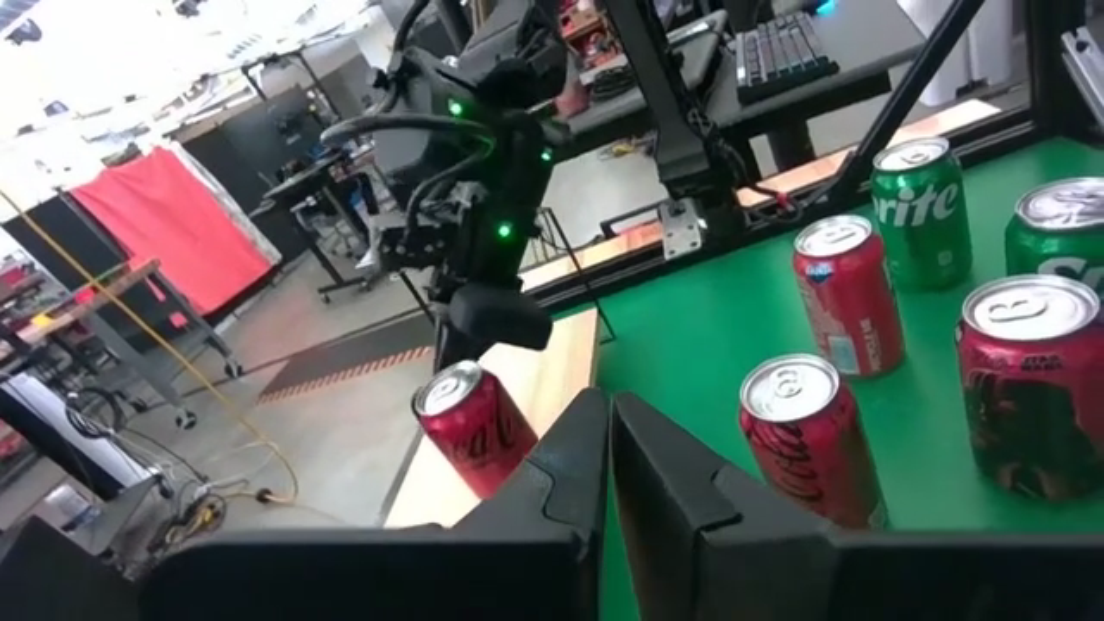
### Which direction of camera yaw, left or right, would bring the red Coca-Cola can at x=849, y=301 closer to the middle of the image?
right

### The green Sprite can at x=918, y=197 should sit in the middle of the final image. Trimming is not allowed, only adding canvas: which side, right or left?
right

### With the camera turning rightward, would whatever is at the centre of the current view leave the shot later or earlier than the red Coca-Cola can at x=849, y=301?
earlier

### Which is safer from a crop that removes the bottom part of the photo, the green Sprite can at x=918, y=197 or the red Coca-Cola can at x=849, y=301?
the green Sprite can

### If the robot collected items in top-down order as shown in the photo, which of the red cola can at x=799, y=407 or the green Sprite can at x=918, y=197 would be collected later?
the red cola can

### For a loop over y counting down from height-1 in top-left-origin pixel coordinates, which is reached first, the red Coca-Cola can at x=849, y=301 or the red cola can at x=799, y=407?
the red cola can

